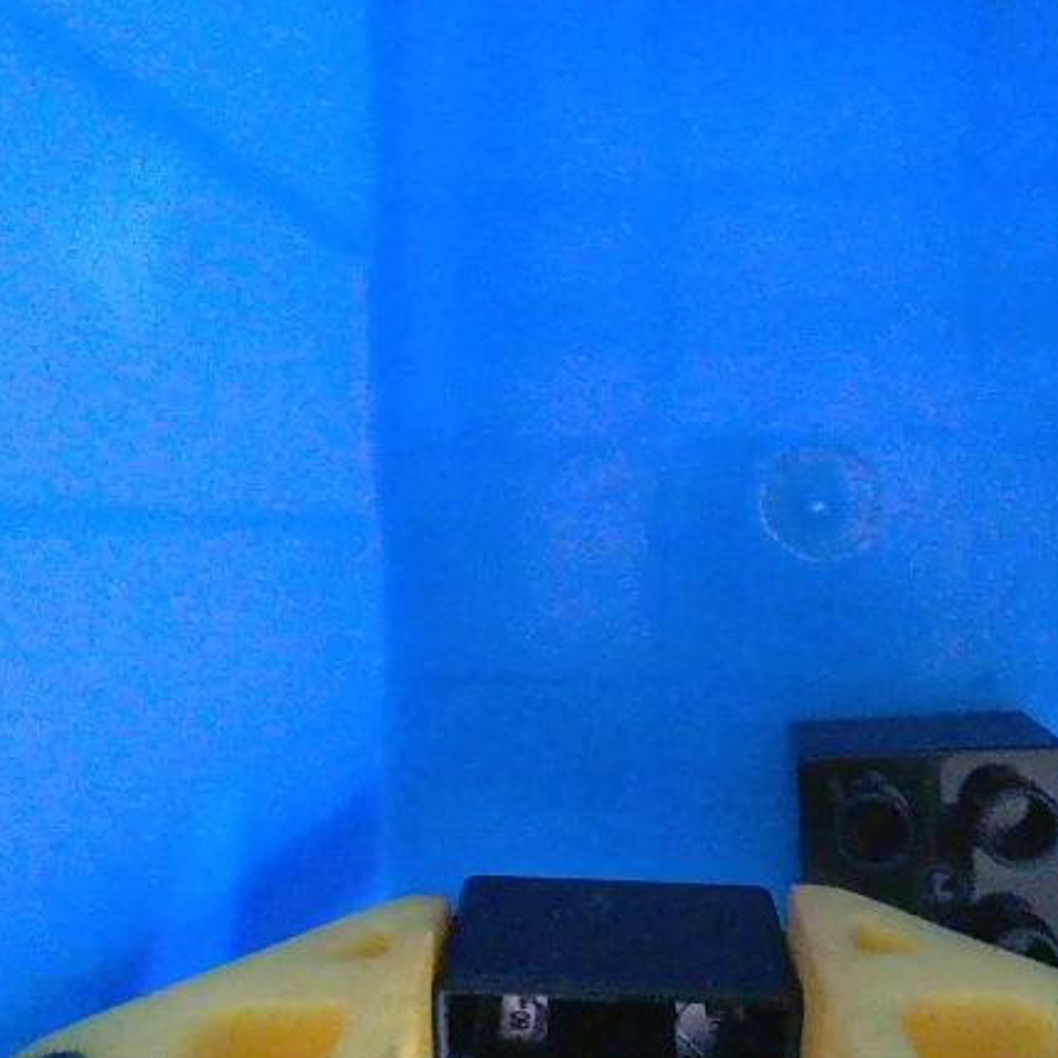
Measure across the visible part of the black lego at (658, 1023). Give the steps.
Actual size: about 3.0 cm
Opposite edges: (435, 1023), (800, 1023)
Apparent size = 800 - 435 = 365 px
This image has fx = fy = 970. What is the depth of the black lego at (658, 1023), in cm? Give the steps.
Distance from the camera = focal length * actual size / apparent size = 970 * 3.0 / 365 = 8.0 cm
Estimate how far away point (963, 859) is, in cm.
11.3
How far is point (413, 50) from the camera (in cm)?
13.5
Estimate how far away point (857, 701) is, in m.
0.132
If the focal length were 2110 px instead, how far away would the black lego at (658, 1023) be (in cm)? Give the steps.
Distance from the camera = focal length * actual size / apparent size = 2110 * 3.0 / 365 = 17.3 cm
